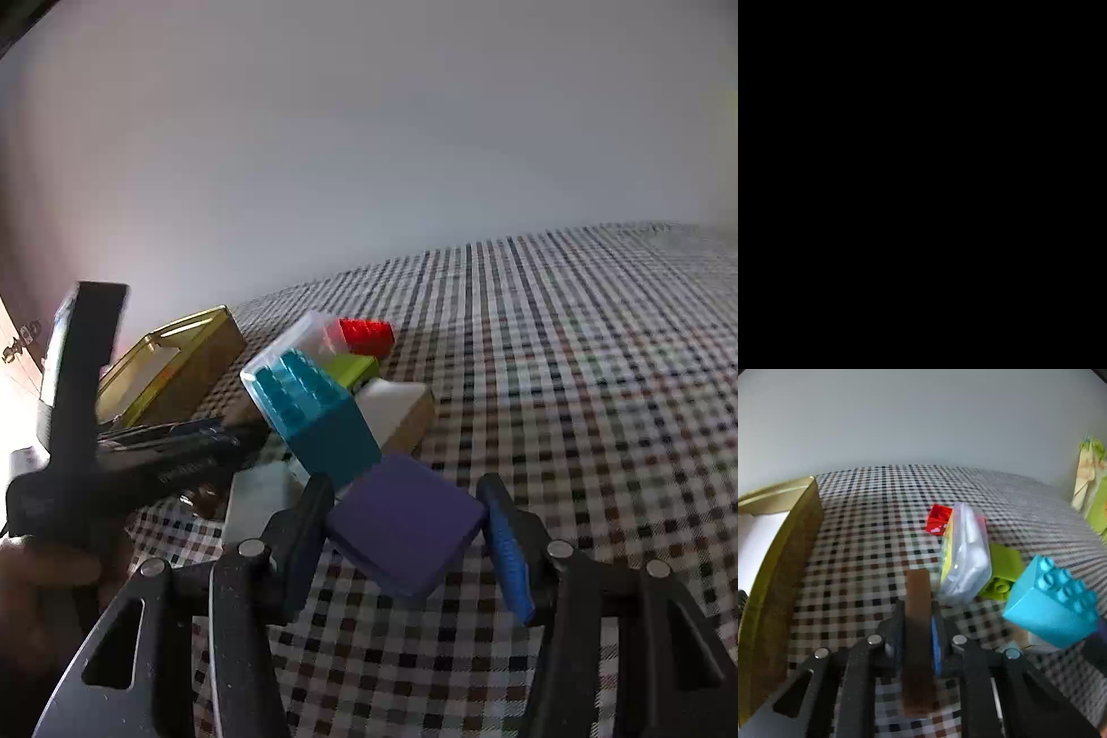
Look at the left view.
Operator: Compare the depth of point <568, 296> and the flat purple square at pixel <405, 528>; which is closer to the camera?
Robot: The flat purple square at pixel <405, 528>
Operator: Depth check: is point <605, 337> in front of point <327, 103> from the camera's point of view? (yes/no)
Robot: Yes
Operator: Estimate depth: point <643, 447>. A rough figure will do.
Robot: Roughly 143 mm
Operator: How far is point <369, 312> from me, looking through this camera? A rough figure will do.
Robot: Roughly 381 mm
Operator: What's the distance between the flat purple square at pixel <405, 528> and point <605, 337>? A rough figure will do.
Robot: Roughly 228 mm
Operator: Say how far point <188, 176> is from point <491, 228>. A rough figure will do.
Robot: Roughly 466 mm
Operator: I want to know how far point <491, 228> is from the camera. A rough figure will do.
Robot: Roughly 434 mm
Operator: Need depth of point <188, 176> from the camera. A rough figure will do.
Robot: Roughly 434 mm
